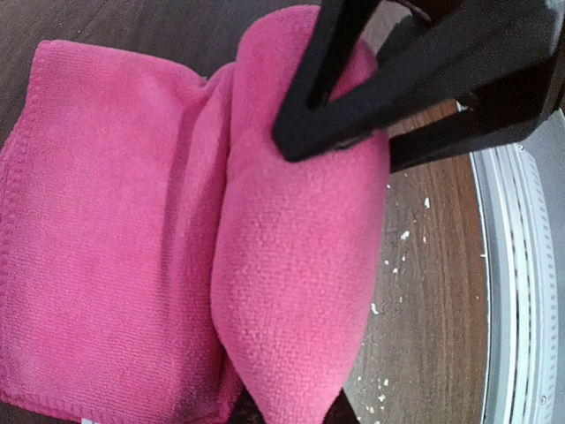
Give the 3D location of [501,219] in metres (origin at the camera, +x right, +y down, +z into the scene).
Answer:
(0.184, -0.001, 0.214)

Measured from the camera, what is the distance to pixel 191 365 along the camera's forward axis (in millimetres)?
89

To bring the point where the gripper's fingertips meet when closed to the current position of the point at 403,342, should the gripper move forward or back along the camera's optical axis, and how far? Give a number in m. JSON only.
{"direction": "forward", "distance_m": 0.048}

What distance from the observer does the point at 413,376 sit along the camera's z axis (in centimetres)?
13.9

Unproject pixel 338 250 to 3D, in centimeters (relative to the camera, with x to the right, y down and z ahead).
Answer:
(1.3, 0.8, 7.7)

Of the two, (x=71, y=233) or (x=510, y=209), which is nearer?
(x=71, y=233)

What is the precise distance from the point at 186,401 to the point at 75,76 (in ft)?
0.439

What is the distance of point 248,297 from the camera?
73 mm

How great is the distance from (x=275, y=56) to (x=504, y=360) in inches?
10.04

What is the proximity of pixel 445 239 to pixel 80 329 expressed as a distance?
19.8 centimetres

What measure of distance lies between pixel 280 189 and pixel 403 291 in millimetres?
105

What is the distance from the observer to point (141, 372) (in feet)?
0.276

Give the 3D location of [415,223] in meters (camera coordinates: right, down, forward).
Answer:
(0.074, 0.001, 0.166)

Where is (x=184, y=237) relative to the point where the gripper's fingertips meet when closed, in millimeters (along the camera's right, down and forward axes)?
(-38, -47, 6)

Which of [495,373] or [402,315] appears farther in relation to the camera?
[495,373]

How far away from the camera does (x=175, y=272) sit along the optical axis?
9.7 cm

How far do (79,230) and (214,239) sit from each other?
0.051 metres

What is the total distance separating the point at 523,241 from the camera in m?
0.224

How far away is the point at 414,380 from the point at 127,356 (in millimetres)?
141

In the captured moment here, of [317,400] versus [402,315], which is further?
[402,315]

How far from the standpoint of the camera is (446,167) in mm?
194

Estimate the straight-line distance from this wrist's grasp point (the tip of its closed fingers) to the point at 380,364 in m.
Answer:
0.062

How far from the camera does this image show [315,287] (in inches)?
2.88

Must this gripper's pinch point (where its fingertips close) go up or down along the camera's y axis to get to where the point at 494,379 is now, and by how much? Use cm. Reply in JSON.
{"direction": "down", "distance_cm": 6.7}

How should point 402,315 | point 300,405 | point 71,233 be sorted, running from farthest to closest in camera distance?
1. point 402,315
2. point 71,233
3. point 300,405

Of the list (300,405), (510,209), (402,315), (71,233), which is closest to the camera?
(300,405)

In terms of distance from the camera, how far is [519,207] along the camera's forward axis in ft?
0.772
